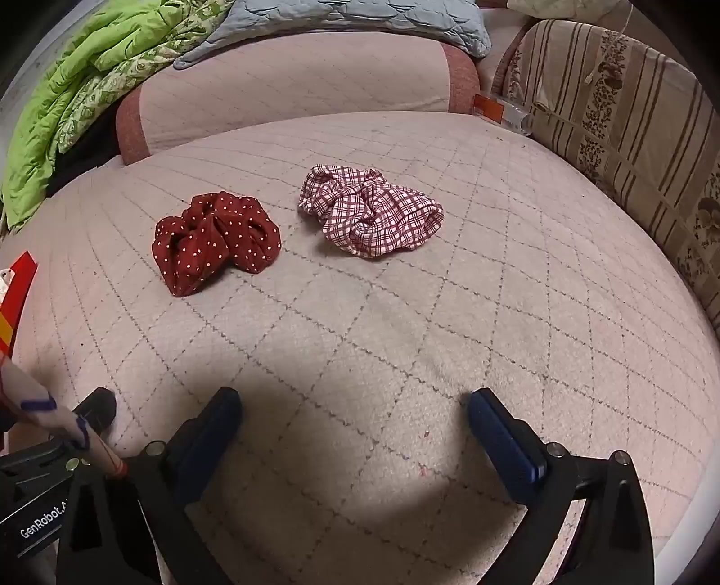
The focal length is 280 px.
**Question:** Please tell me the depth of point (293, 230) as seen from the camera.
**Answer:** 0.182 meters

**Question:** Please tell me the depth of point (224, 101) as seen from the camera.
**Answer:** 0.353 meters

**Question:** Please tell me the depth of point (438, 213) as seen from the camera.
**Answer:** 0.152 meters

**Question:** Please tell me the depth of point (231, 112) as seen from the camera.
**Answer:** 0.375 meters

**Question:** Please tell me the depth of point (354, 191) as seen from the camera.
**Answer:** 0.158 meters

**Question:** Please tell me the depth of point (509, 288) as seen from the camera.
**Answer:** 0.149 meters

